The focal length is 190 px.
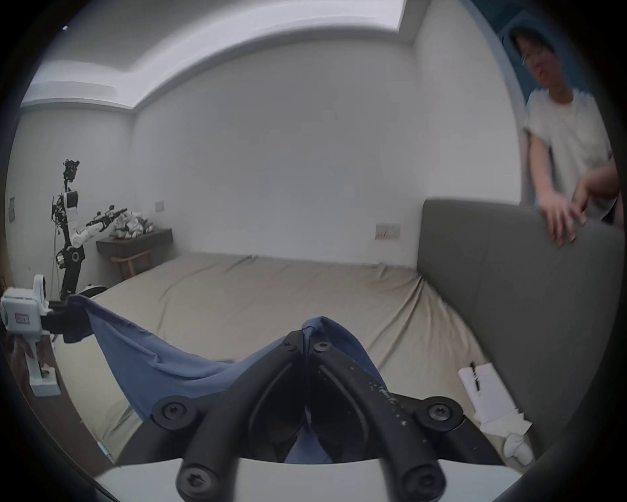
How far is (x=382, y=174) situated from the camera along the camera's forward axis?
1.163m

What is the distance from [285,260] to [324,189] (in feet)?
1.940

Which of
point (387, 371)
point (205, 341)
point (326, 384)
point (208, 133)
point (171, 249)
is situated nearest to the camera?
point (326, 384)

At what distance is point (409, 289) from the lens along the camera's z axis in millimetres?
949

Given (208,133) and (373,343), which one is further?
(208,133)

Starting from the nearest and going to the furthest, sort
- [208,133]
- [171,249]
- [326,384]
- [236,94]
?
[326,384]
[236,94]
[208,133]
[171,249]

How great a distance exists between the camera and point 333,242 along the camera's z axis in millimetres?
1352

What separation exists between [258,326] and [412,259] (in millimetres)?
1154

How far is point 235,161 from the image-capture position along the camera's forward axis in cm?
129.6

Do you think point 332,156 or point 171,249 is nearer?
point 332,156

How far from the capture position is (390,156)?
111.8 centimetres

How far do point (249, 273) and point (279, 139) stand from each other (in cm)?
97.1

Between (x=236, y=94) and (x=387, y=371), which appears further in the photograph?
(x=236, y=94)

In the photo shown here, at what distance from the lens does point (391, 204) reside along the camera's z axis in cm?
120.8

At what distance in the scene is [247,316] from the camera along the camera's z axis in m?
0.719

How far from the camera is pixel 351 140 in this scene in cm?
113.2

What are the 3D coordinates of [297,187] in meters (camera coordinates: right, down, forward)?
(-0.110, -0.451, 1.281)

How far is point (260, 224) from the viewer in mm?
1401

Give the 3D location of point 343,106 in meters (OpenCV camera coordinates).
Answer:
(0.212, -1.016, 1.064)

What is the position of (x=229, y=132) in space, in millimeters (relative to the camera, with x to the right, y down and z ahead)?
(-679, -963, 1232)

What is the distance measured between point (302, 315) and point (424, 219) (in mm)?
978

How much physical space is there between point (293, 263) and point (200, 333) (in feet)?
2.746

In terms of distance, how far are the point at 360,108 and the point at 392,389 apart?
1.526 metres
